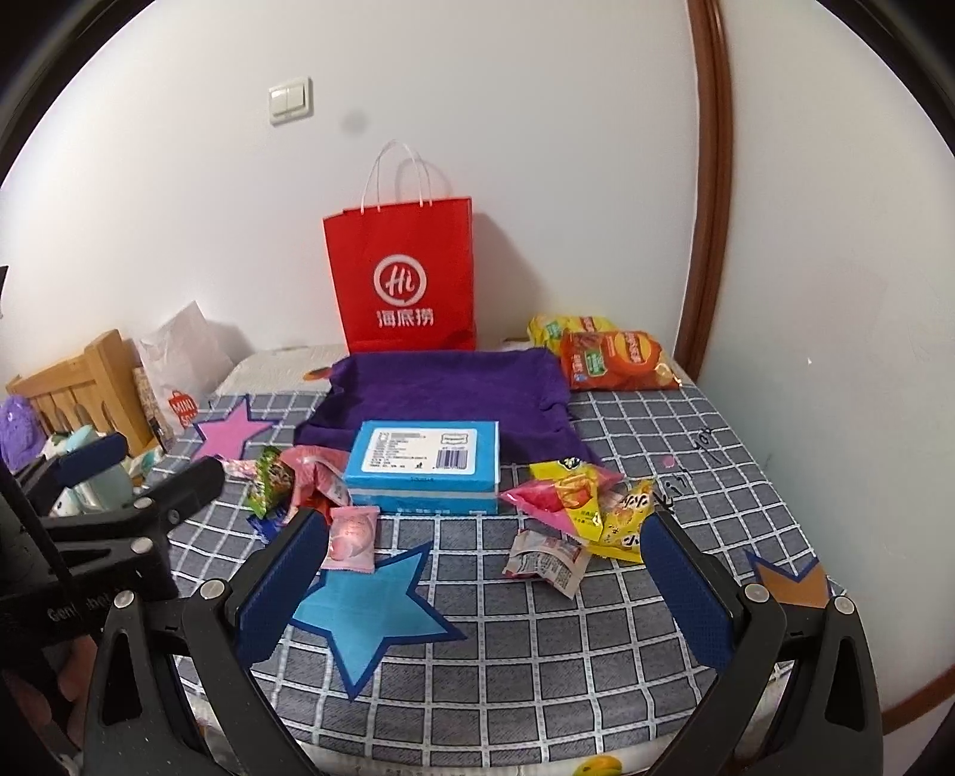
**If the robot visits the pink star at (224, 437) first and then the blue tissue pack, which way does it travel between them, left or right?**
Right

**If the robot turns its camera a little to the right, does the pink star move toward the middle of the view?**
No

